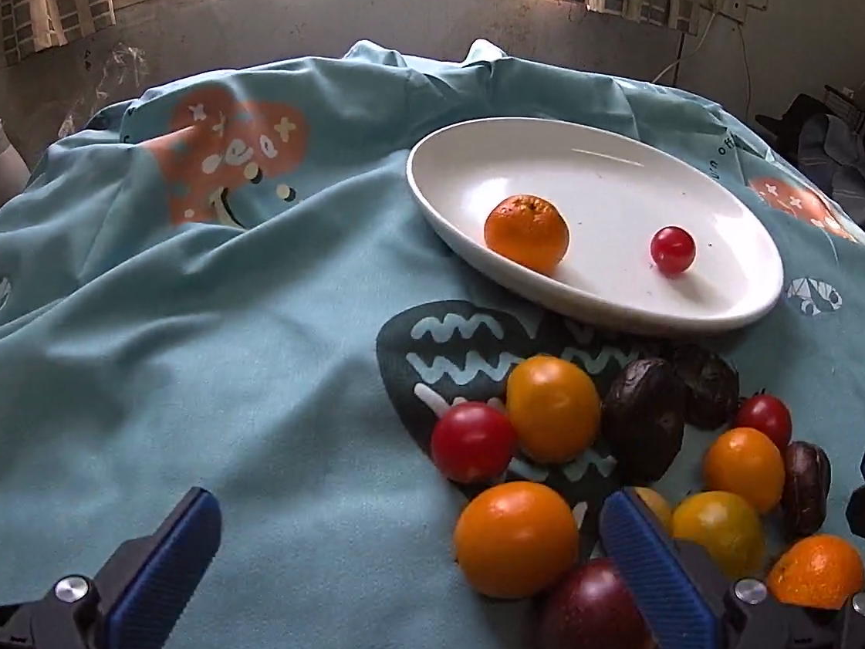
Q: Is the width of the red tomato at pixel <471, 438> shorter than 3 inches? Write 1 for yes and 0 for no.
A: 1
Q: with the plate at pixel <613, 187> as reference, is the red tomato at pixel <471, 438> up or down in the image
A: Down.
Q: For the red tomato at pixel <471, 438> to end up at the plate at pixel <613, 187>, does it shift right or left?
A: Right.
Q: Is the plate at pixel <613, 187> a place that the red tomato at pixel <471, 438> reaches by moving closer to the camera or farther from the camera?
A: Farther.
